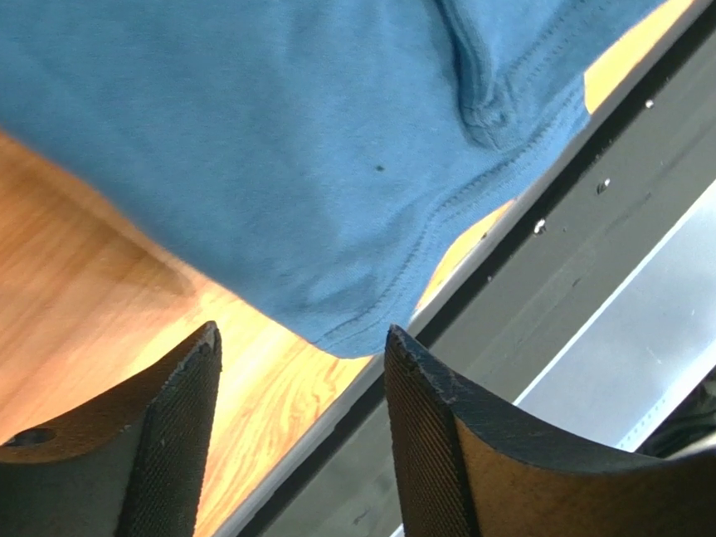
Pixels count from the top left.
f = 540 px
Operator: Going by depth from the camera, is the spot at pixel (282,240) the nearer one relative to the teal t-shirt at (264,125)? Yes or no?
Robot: No.
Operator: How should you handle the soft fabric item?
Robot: Pinch it gently by a hemmed edge or corner and lift slowly so it doesn't snag on the metal edge.
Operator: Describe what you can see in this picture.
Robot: A blue fabric garment with stitched hems lies over a light wooden surface beside a dark grey metal edge with small screws, with two dark gripper fingers at the bottom of the view.
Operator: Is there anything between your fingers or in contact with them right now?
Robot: The fingers are open and don't appear to be gripping anything, though the tip of the cloth is close to them.
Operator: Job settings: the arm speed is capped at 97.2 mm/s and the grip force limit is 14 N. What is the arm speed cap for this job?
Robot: 97.2 mm/s
